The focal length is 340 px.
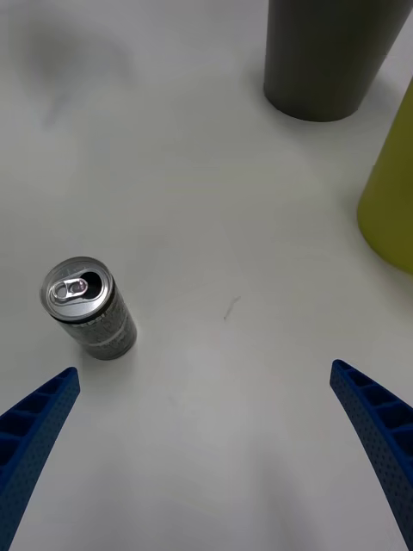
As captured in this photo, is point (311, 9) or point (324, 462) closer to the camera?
point (324, 462)

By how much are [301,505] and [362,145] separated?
446 mm

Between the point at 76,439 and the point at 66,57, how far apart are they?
601 mm

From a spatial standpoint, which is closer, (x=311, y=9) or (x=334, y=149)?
(x=311, y=9)

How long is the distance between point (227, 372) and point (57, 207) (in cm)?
27.8

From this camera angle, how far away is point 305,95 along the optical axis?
0.471 meters

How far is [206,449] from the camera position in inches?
11.25

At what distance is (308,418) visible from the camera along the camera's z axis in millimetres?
299

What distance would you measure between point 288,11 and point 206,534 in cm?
54.6

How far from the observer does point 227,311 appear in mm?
348

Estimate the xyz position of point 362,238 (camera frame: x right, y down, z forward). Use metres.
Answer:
(0.187, -0.047, 0.394)

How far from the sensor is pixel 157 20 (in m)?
0.639

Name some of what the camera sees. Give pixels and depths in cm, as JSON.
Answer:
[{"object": "can", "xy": [86, 306], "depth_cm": 23.8}, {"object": "gray bin", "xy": [332, 52], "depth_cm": 41.1}]

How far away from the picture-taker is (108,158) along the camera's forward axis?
453 millimetres

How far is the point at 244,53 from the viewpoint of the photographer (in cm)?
58.5

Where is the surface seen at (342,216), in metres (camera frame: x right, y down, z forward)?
(0.170, -0.075, 0.410)

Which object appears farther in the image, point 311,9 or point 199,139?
point 199,139

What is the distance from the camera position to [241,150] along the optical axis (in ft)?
1.527
